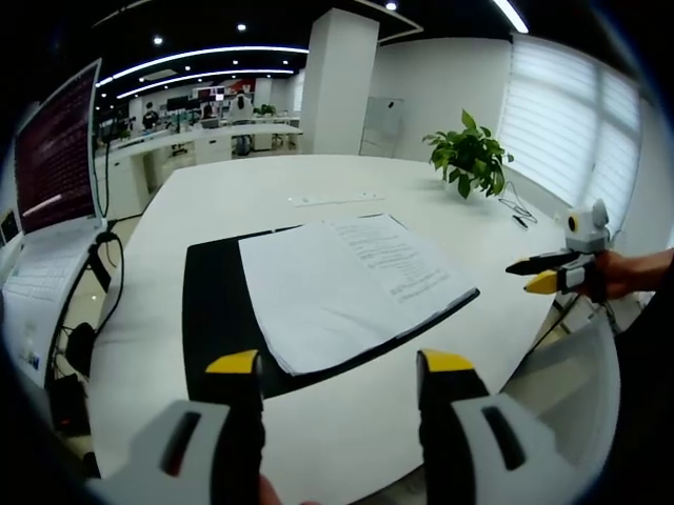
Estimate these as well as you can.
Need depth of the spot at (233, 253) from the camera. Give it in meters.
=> Around 0.379 m.
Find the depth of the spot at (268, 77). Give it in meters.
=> Roughly 5.425 m from the viewpoint.
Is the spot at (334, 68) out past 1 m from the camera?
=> Yes
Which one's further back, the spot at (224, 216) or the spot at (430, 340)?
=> It's the spot at (224, 216).
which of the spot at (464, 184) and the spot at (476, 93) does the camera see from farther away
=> My answer is the spot at (476, 93).
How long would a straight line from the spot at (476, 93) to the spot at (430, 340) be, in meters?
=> 2.880 m
